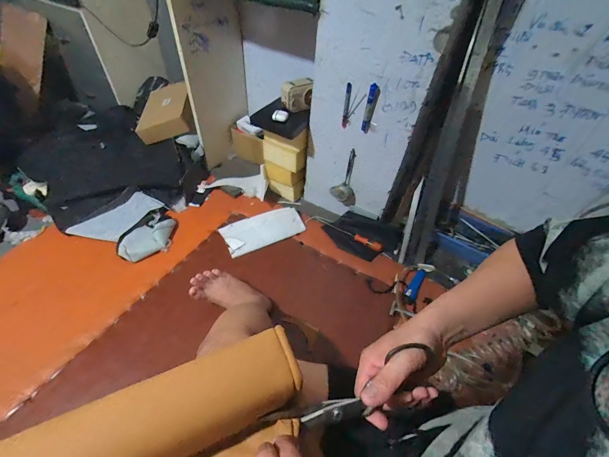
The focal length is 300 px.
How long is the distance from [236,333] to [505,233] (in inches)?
44.09

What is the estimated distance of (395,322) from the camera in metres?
0.880

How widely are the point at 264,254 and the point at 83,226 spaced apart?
63.0 cm

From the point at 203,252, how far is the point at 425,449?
0.854 metres

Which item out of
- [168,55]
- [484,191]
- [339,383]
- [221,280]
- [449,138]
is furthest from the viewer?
[168,55]

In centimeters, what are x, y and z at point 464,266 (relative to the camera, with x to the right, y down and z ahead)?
(57.9, 13.9, 106.7)

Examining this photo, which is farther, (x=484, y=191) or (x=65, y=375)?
(x=484, y=191)

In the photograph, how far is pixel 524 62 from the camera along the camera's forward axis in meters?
0.907

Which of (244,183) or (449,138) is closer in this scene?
(449,138)

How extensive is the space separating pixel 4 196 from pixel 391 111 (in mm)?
1429

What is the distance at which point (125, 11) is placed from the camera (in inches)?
45.56

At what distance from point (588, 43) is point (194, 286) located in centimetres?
132.9

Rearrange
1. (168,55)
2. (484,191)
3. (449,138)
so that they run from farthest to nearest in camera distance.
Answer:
1. (168,55)
2. (484,191)
3. (449,138)

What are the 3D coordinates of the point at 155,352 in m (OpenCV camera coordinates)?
(-0.389, 0.325, 0.772)

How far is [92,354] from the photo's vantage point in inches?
30.49

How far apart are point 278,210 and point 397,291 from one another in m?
0.509

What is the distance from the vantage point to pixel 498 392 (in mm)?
710

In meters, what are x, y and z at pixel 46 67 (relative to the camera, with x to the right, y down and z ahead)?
(-1.218, -0.762, 1.397)

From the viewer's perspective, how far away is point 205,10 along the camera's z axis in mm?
911

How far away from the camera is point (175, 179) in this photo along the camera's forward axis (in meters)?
1.142

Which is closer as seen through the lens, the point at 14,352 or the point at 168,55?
the point at 14,352

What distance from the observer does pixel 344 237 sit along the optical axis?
108.8cm

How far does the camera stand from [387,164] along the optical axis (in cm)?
98.5
